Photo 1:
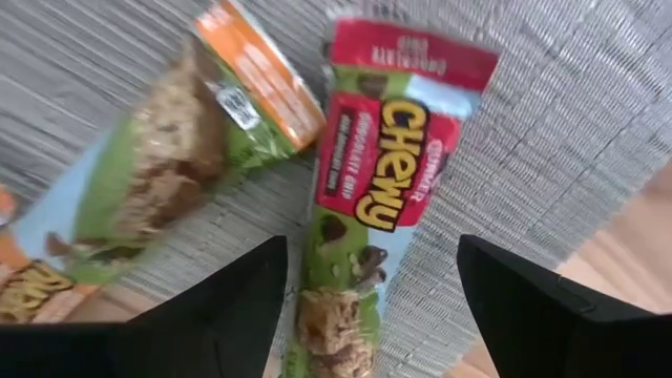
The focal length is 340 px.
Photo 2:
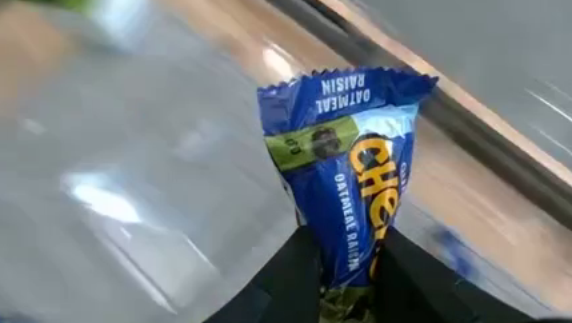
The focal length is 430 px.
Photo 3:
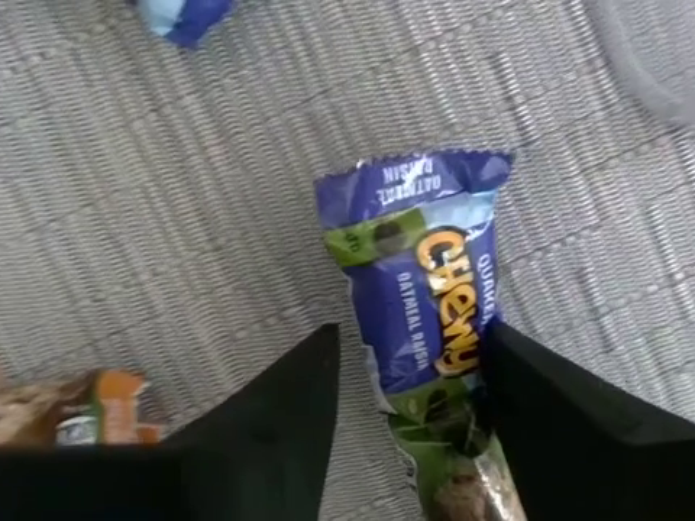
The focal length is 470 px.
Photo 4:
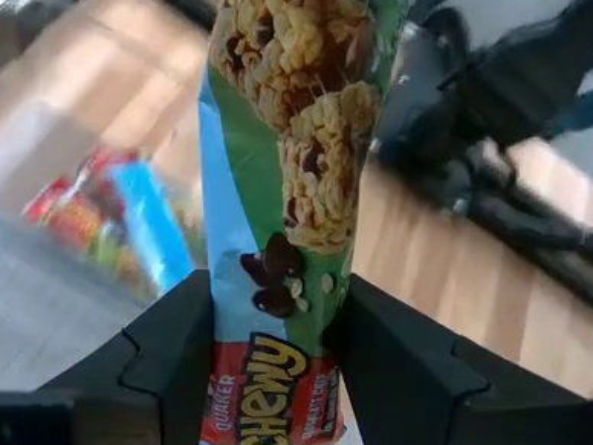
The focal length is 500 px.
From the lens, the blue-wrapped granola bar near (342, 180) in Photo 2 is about 8.9 cm away.
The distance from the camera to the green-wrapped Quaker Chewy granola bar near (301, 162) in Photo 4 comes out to 8.0 cm.
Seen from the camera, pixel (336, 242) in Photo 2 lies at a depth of 9.0 cm.
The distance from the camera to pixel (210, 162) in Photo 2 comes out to 36.6 cm.
